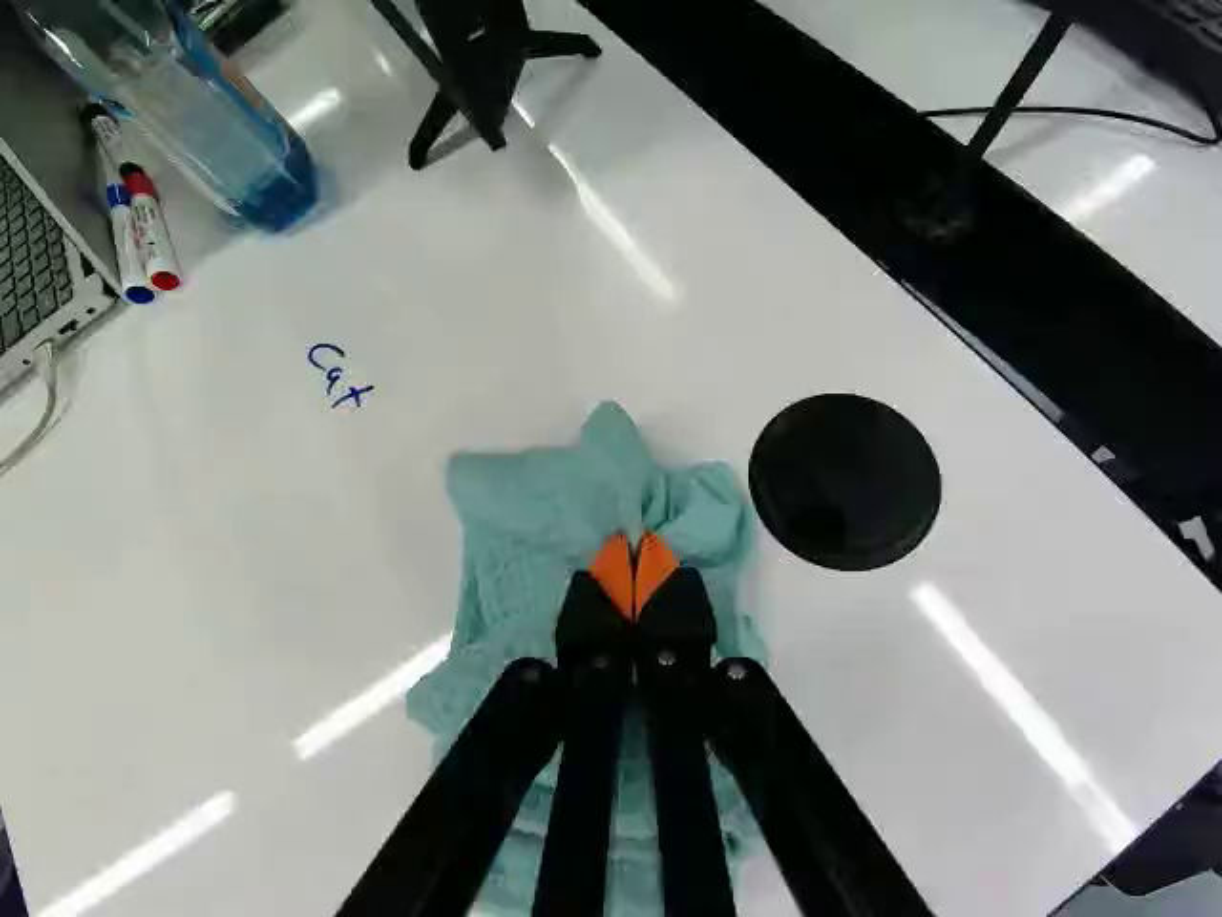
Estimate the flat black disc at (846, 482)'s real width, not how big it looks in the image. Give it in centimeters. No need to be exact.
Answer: 9 cm.
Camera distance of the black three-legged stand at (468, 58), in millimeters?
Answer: 218 mm.
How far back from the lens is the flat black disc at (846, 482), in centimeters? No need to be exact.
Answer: 22 cm.
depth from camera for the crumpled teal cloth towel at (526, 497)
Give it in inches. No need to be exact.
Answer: 8 in.
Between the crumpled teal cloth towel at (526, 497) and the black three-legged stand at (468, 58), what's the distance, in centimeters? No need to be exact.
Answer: 22 cm.
